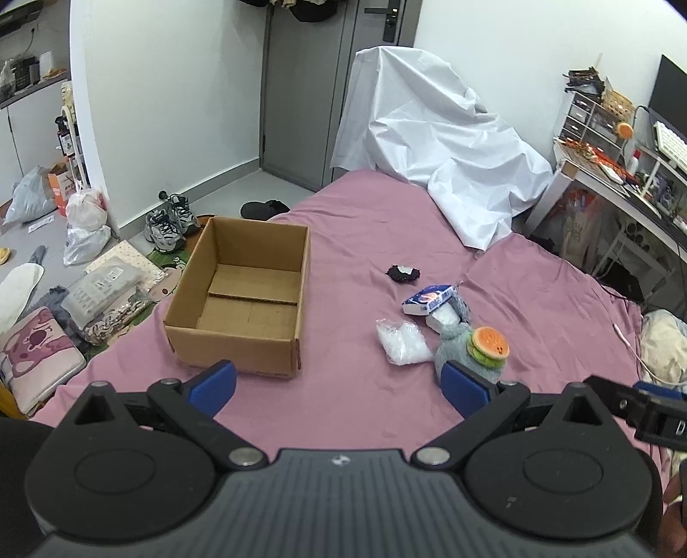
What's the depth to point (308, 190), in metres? 1.629 m from the camera.
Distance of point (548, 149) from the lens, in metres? About 0.888 m from the camera.
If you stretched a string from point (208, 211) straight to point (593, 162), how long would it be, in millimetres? Just about 1554 mm.
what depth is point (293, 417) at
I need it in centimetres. 35.4 cm, roughly.
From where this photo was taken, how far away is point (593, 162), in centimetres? 65.7 cm or so.
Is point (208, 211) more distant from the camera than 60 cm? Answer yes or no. yes
